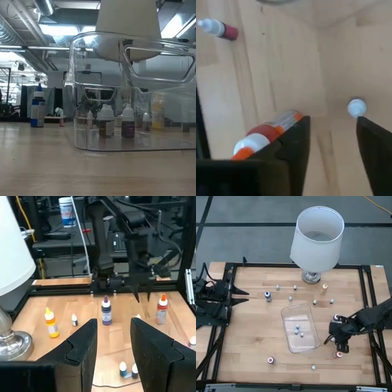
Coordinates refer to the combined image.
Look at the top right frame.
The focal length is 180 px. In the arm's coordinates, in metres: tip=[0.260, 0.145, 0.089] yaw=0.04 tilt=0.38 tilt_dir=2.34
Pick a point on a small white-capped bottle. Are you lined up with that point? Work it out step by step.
Small white-capped bottle: pixel (356, 108)
Going straight down, the gripper lands at: (348, 108)
Offset right in the image: about 0.009 m
Offset up in the image: about 0.001 m
Image right, in the arm's axes = (cos(yaw), sin(yaw)) = (cos(0.04), sin(0.04)) = (0.999, 0.040)
Image up, in the arm's axes = (-sin(yaw), cos(yaw)) = (-0.040, 0.999)
Move = offset right * image right + offset up * image up = 0.009 * (0.999, 0.040) + 0.001 * (-0.040, 0.999) = (0.009, 0.001) m
New position = tip + move = (0.260, 0.145) + (0.009, 0.001) = (0.269, 0.146) m
Length of the move = sqrt(0.009^2 + 0.001^2) = 0.009 m
Lined up (within 0.02 m)? 0.009 < 0.02, so yes
